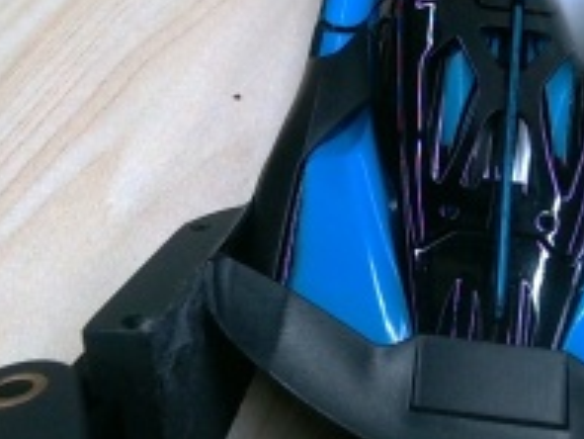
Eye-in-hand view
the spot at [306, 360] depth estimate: 6.8cm
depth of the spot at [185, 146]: 13.0cm
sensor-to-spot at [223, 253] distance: 8.0cm
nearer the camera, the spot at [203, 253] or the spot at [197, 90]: the spot at [203, 253]
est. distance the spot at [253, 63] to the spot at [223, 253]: 6.6cm
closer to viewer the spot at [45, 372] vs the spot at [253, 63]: the spot at [45, 372]
